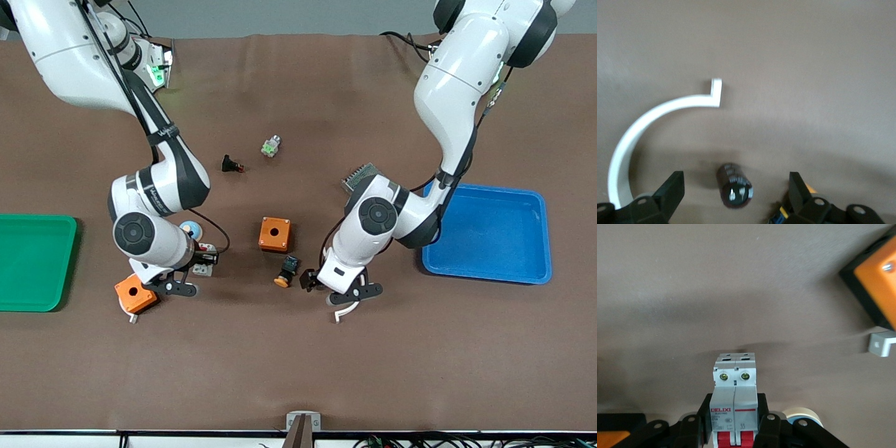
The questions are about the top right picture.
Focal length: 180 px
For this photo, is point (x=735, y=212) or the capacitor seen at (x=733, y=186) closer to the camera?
the capacitor seen at (x=733, y=186)
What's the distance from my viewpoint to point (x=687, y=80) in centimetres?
18.4 centimeters
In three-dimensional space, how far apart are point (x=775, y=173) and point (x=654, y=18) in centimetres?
20.9 centimeters
